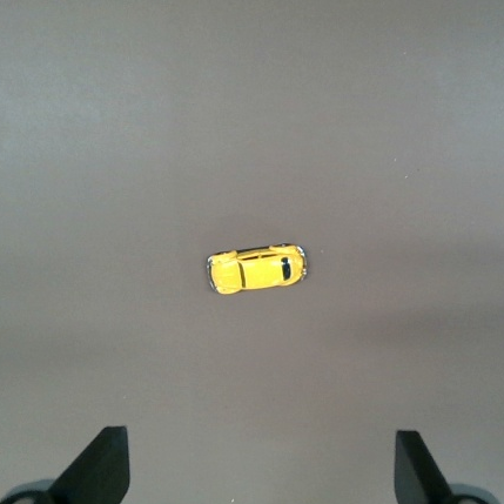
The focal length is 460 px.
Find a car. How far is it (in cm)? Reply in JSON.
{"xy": [255, 271], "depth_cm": 50.2}
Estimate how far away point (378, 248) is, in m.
0.537
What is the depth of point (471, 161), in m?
0.515
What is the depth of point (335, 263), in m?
0.540
